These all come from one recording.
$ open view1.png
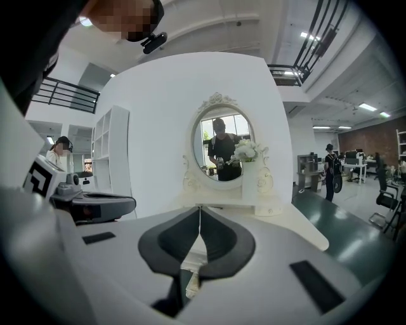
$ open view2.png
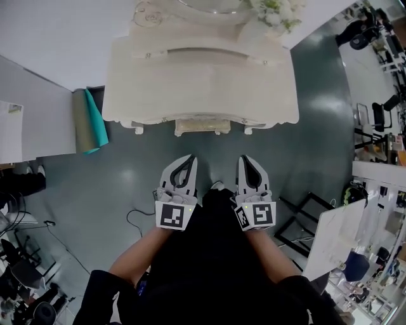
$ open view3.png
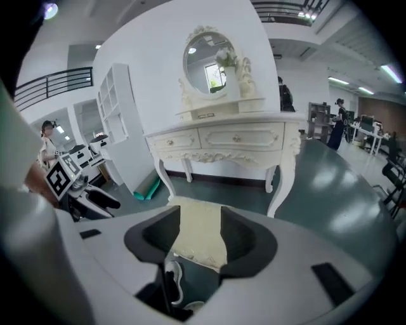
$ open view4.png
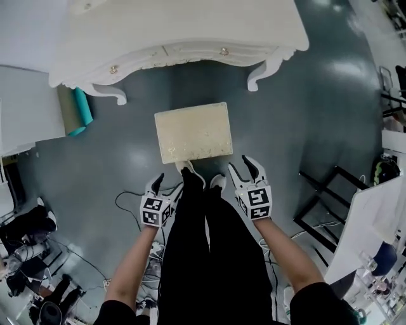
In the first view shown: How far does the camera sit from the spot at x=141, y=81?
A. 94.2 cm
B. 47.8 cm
A
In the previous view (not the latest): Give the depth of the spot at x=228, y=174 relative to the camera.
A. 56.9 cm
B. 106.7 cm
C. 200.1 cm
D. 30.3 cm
B
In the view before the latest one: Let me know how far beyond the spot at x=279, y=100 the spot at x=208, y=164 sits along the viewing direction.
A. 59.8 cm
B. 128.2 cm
A
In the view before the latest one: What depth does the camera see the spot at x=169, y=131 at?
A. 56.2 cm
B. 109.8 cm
A
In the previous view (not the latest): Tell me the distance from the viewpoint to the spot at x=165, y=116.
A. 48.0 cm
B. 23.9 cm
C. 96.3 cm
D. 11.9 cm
C
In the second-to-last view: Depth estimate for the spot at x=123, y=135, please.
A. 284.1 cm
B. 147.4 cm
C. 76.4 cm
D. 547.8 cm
B
